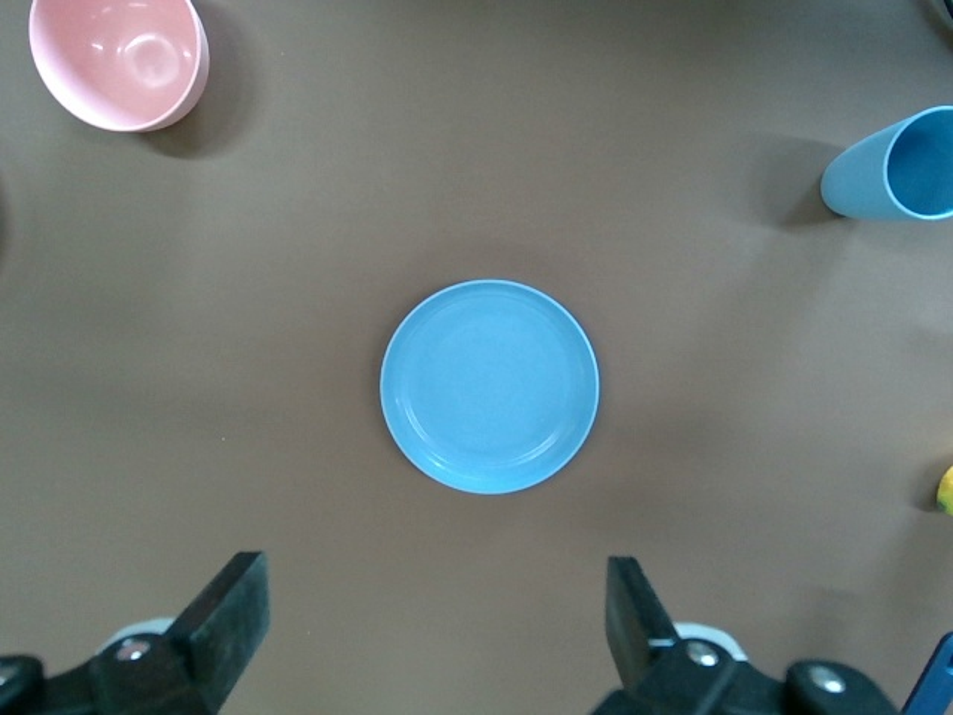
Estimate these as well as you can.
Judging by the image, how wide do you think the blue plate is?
19.9 cm
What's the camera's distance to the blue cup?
The blue cup sits about 42.2 cm away.
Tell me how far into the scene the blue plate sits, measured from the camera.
Its depth is about 54.0 cm.
